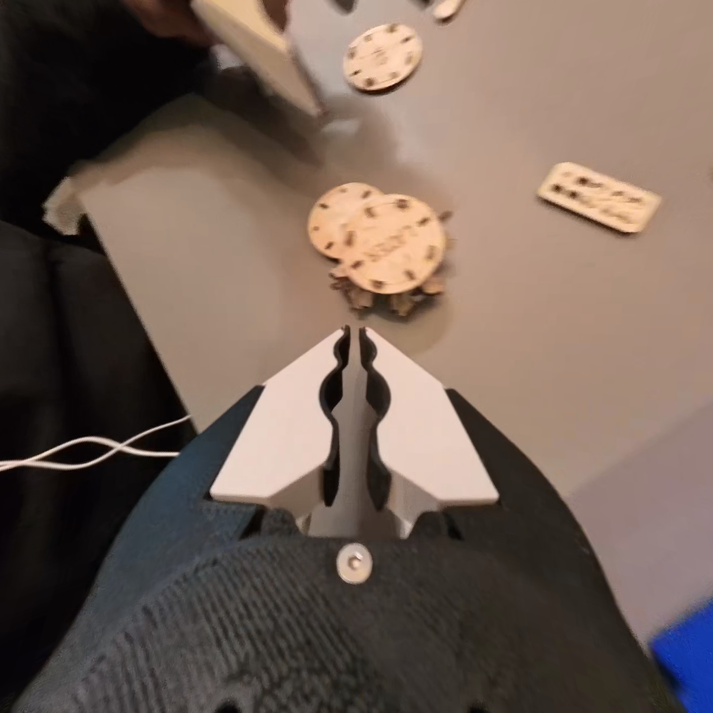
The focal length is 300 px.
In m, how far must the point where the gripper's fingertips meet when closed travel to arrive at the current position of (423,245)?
0.056

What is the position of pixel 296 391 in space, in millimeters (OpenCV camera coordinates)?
(-19, 11, 93)

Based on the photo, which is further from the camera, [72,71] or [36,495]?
[72,71]

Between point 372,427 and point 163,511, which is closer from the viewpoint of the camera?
point 163,511

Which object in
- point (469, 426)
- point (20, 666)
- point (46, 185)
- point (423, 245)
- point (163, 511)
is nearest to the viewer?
point (163, 511)

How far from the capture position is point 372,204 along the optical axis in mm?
166

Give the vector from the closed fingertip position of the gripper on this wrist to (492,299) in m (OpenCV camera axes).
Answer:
(0.079, -0.019, 0.022)

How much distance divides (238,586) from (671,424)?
0.201 m

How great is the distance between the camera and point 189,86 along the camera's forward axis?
0.250 m

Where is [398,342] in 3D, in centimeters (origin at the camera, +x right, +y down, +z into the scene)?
(2.6, -0.9, 18.1)

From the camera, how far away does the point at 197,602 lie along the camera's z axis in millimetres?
45

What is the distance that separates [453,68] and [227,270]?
207mm

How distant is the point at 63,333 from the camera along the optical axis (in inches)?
8.11

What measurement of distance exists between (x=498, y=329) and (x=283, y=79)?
162mm

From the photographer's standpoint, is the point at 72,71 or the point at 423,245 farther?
the point at 72,71

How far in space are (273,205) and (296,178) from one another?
0.082ft

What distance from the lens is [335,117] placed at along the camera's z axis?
21.5cm

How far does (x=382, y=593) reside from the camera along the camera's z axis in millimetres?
46

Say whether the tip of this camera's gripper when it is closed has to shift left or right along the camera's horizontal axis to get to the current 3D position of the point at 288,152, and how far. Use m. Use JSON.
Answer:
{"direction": "left", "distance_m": 0.050}

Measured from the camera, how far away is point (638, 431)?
0.492ft

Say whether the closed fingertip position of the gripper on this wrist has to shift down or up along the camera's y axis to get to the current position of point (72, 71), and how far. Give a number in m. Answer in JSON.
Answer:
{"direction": "up", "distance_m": 0.190}

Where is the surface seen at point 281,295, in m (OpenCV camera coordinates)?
(-0.051, -0.041, 0.202)

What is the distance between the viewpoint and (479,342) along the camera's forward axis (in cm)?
17.2

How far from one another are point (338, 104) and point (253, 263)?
132 millimetres

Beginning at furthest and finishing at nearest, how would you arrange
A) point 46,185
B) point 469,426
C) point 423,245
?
point 46,185 > point 423,245 > point 469,426

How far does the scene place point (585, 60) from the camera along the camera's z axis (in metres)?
0.184
